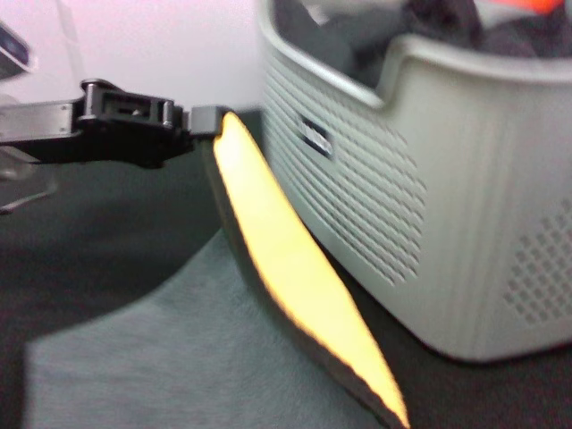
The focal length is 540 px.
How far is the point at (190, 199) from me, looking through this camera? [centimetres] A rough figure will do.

54 centimetres.

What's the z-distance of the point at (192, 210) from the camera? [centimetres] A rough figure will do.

52 centimetres.

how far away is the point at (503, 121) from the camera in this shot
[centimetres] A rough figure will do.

26 centimetres.

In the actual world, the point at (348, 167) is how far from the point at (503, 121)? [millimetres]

136 millimetres.

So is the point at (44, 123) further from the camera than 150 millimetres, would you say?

Yes.

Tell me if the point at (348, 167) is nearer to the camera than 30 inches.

Yes.

